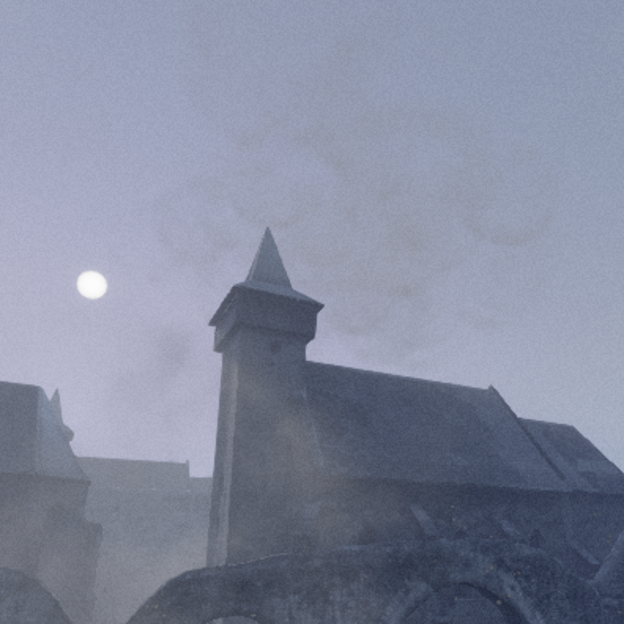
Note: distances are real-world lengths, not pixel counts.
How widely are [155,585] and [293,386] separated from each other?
22260 mm

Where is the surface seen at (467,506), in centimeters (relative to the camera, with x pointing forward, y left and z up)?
(2019, -665, -838)

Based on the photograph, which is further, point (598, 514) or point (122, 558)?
point (122, 558)

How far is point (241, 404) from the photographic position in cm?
2083

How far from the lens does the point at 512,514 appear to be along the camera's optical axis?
21.0 metres

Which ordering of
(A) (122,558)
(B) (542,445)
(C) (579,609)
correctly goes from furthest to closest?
(A) (122,558)
(B) (542,445)
(C) (579,609)

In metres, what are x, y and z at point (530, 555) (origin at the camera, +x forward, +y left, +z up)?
(15.16, -7.15, -8.00)

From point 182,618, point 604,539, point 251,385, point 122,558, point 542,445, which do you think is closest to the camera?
point 182,618

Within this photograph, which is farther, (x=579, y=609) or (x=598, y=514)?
(x=598, y=514)

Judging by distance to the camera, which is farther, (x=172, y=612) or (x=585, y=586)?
(x=585, y=586)

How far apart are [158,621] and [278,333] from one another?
13339 mm

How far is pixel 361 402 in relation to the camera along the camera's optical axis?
2324 cm

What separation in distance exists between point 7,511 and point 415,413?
18531 mm

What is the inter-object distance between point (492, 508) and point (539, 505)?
287 centimetres

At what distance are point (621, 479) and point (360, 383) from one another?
50.9 ft

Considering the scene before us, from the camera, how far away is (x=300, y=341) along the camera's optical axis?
23.2 m

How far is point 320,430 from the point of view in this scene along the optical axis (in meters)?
20.3

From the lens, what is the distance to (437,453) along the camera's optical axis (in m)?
21.7

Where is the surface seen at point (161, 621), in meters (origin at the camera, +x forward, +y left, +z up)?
(11.44, 3.60, -7.50)

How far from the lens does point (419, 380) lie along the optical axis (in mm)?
27016

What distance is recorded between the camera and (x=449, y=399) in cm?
2631

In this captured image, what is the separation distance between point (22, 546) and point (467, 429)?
20.3 metres

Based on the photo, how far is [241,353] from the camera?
21.8m
